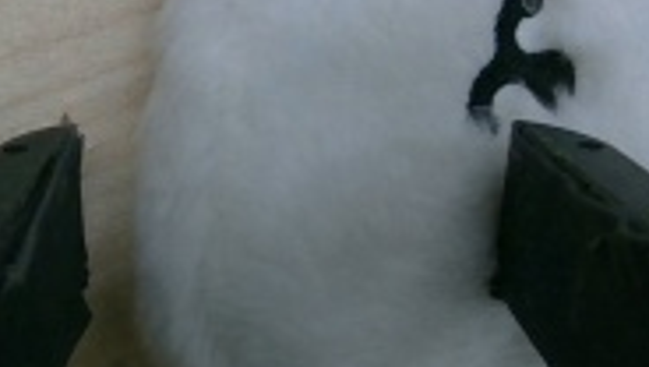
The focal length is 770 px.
Estimate the real-world distance between the white plush pouch at (576, 54) and the spot at (393, 29).
A) 17 mm
B) 5 mm
C) 31 mm
D) 9 mm
-> C) 31 mm
If you measured straight from the spot at (372, 192) to the spot at (195, 54) with a ruler, what would you get?
A) 16 mm
B) 29 mm
-> B) 29 mm
Where along the depth axis is the white plush pouch at (576, 54), counting from the camera?
A) 29 mm
B) 116 mm
C) 73 mm
D) 46 mm
-> B) 116 mm
Which has the larger depth value, the spot at (33, 217) or the spot at (195, 54)?
A) the spot at (33, 217)
B) the spot at (195, 54)
-> B) the spot at (195, 54)
Is the spot at (209, 361) less than 200 mm away from where the picture was taken?
A) Yes
B) No
-> A) Yes
is the camera less than 240 mm away from the spot at (372, 192)
A) No
B) Yes
-> B) Yes
Depth reading at the spot at (484, 326)?
A) 63 mm
B) 106 mm
-> B) 106 mm
